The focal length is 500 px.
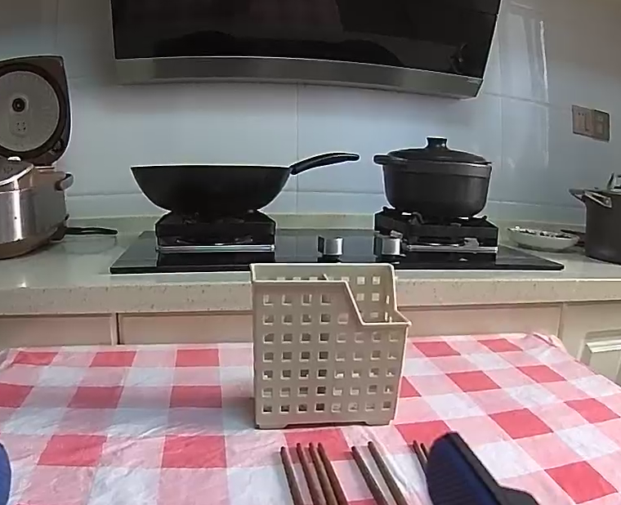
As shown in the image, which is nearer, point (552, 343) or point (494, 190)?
point (552, 343)

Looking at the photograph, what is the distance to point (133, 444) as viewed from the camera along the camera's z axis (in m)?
0.413

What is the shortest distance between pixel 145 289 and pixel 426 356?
0.394 meters

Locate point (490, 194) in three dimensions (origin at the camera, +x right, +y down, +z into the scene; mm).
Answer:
(528, -175, 1403)

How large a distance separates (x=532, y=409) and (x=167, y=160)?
995mm

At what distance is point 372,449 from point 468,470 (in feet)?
1.190

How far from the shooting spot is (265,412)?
463mm

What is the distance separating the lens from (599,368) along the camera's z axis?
876 millimetres

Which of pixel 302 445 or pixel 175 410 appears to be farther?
pixel 175 410

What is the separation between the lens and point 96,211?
1179mm

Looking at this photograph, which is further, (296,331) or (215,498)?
(296,331)

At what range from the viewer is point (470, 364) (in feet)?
2.130

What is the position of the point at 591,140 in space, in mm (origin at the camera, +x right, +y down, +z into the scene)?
(935, -380, 1453)

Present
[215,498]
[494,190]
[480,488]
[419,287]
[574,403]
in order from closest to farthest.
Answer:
[480,488], [215,498], [574,403], [419,287], [494,190]

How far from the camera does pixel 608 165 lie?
1484 mm

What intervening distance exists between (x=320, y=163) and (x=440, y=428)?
28.37 inches

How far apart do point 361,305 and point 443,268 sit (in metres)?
0.326

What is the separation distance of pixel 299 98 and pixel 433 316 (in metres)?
0.720

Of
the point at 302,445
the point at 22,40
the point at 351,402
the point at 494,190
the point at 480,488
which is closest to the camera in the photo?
the point at 480,488

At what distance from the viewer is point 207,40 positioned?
3.428ft

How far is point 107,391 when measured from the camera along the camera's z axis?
0.522 m

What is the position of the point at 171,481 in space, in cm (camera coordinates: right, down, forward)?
(-10.8, 18.5, 36.7)

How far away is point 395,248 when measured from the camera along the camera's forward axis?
82.7 cm
